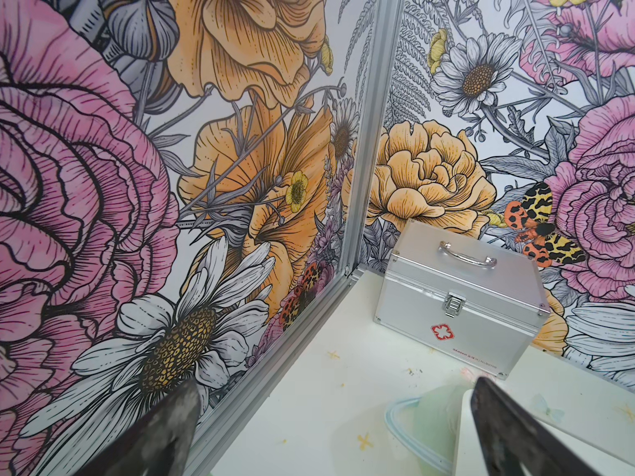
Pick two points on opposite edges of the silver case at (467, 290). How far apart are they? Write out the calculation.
True size ≈ 21.3 cm
Edges: (440, 350), (489, 244)
Size in pixels = sqrt((489 - 440)^2 + (350 - 244)^2) = 117 px
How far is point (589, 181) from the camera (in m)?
0.449
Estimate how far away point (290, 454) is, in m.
0.369
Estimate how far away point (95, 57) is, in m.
0.180
